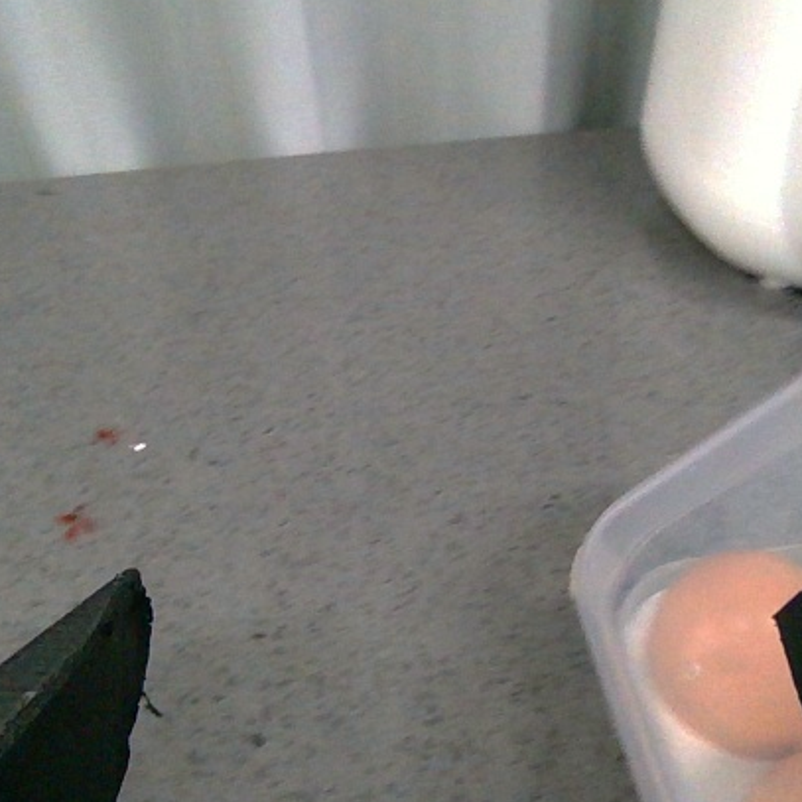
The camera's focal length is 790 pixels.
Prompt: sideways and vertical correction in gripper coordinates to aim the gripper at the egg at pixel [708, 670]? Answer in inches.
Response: 2.1 inches to the right; 1.9 inches down

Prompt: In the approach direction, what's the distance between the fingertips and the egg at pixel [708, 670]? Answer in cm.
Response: 3.4 centimetres

